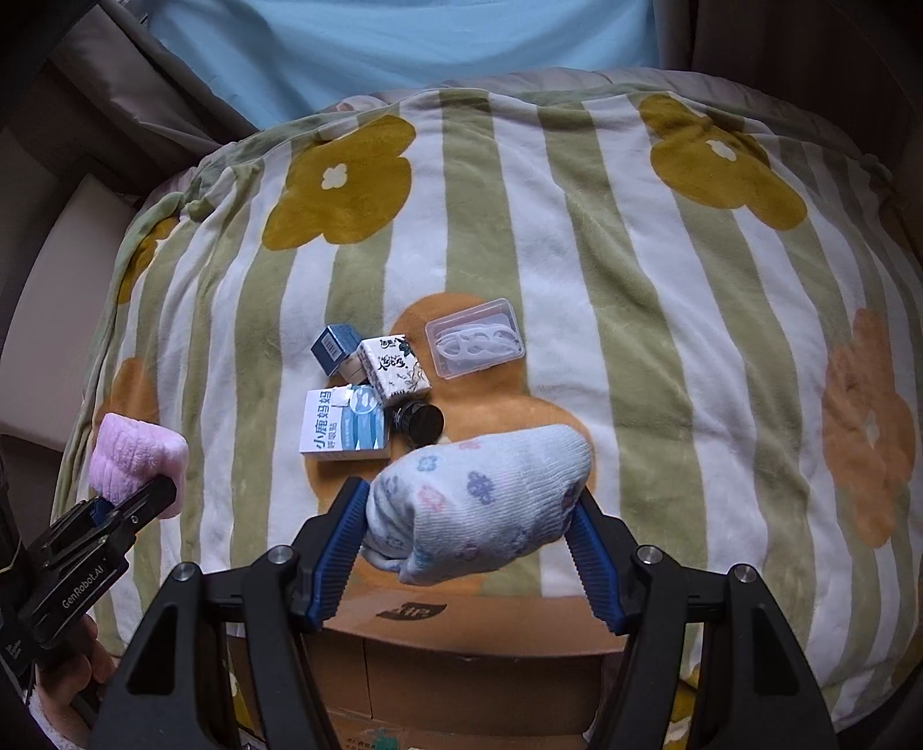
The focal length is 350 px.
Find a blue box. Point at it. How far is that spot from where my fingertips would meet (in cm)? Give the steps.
Where the fingertips would meet: pixel (465, 491), depth ≈ 12.9 cm
Blue box: pixel (338, 342), depth ≈ 32.0 cm
Ahead = object depth − fingertip depth = 32.0 − 12.9 = 19.1 cm
Right of the fingertips ≈ -12.0 cm
Down from the fingertips ≈ -8.6 cm
Total distance = √(ahead² + right² + down²) = √(19.1² + (-12.0)² + (-8.6)²) = 24.1 cm
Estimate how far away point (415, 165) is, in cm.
38.6
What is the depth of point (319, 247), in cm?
38.9
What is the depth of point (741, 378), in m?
0.237
